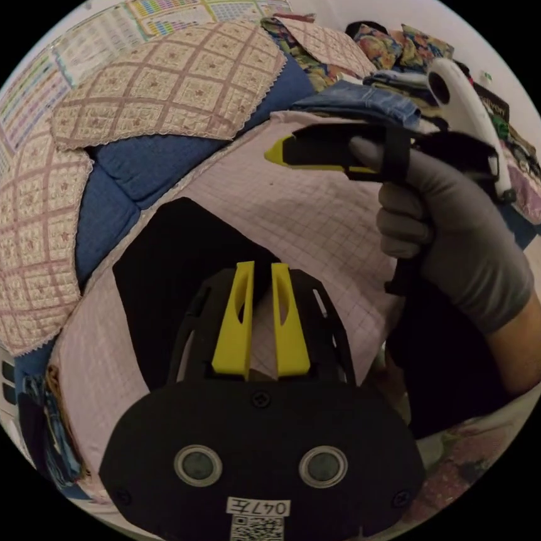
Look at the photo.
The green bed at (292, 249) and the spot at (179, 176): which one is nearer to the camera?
I can't see the green bed here.
